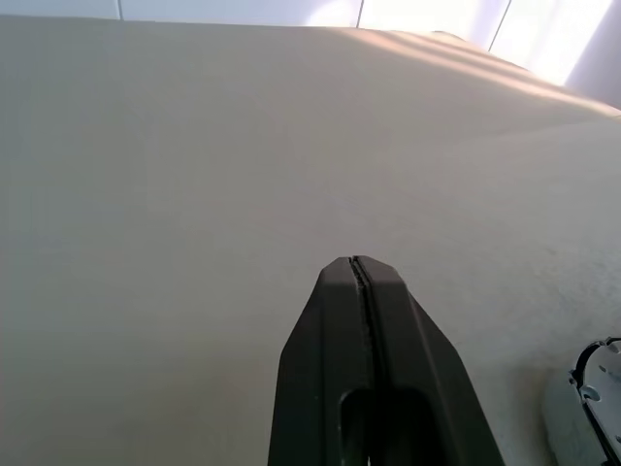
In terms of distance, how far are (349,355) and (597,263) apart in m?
0.305

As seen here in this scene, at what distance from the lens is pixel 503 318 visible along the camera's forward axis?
22.5cm

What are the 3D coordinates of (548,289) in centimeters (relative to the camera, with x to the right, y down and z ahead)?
(15.7, 3.6, 25.2)

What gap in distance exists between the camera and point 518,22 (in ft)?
2.853

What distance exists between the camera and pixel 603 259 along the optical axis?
0.948ft

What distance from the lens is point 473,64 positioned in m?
0.683

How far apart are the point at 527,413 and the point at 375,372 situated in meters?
0.170

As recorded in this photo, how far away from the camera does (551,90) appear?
64.7 centimetres

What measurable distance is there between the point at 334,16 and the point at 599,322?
2.045 feet

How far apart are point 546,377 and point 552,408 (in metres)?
0.027

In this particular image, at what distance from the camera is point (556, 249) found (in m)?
0.288

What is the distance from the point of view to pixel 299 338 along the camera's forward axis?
6.7 cm

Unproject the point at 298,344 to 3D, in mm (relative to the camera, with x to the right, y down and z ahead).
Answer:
(-2, 18, 65)

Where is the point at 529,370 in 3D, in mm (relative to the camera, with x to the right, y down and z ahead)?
(116, 71, 201)

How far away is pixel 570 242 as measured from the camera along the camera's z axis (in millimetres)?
299

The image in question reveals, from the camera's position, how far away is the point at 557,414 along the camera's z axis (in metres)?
0.172

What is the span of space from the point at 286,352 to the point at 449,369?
1.06 inches

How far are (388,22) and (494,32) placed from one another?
0.317 m
